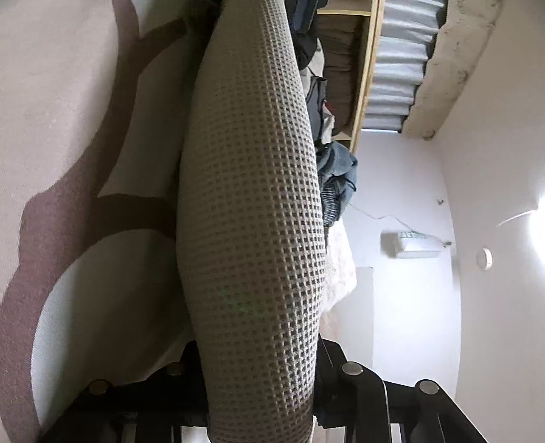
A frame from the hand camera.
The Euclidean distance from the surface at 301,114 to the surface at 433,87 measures 147.2 cm.
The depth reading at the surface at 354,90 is 90.8 cm.
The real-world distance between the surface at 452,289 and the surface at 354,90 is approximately 116.8 cm.
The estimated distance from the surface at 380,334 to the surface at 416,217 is 69.4 cm.
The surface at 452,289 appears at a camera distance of 120.9 cm.
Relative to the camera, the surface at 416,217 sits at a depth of 136.8 cm.
